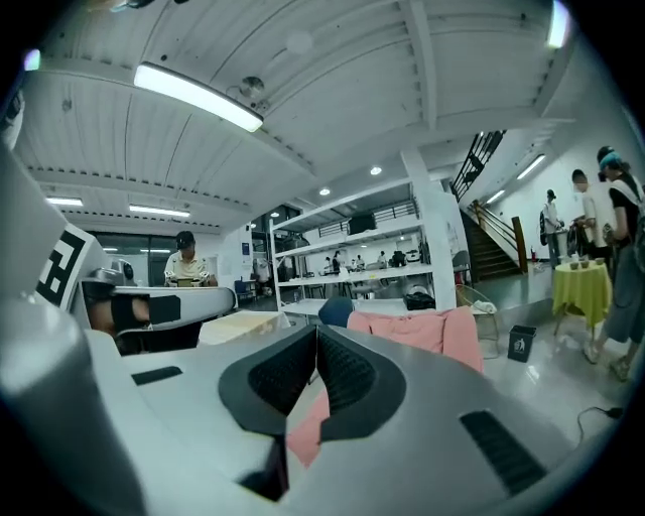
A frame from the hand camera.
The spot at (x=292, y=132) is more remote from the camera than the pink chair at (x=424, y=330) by one hundred two centimetres.
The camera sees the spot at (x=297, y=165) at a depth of two hundred three centimetres.
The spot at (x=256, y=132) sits one hundred thirty-nine centimetres from the camera.
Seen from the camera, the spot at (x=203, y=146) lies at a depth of one hundred forty-one centimetres.
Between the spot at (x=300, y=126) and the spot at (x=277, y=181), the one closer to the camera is the spot at (x=300, y=126).
